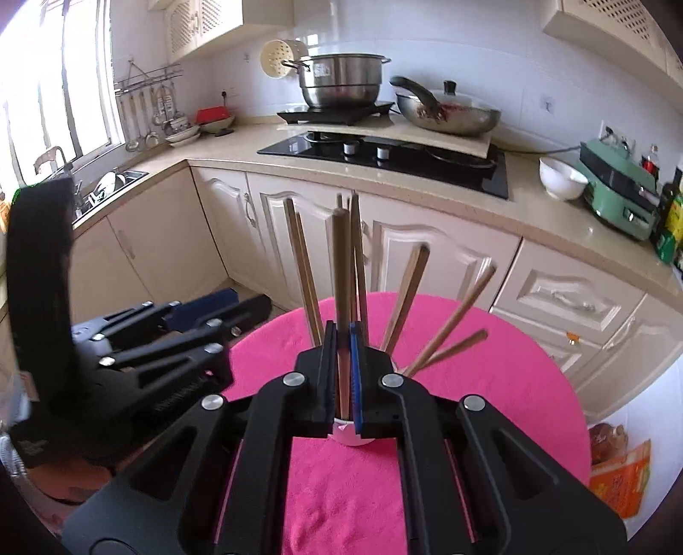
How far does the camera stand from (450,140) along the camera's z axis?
56.7cm

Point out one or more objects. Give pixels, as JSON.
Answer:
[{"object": "held chopstick", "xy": [341, 273]}, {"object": "orange bag", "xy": [621, 478]}]

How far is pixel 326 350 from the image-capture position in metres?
0.096

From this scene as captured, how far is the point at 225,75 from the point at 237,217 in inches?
42.03

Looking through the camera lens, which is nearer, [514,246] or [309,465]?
[309,465]

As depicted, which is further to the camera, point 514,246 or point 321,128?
point 321,128

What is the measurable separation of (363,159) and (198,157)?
2.295ft

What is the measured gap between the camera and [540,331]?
21.43 inches

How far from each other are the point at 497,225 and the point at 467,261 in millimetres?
126

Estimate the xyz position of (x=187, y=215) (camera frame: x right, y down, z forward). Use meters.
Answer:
(-0.699, -0.213, 1.019)

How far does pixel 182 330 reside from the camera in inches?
5.63

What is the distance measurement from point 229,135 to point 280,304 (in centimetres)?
90.3

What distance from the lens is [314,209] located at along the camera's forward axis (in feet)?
2.395

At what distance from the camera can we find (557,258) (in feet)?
1.389

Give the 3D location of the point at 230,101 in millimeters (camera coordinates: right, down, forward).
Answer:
(-717, -1023, 1333)

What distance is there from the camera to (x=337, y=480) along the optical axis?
0.696 ft

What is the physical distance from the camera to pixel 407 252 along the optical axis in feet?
2.136

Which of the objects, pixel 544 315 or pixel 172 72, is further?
pixel 172 72
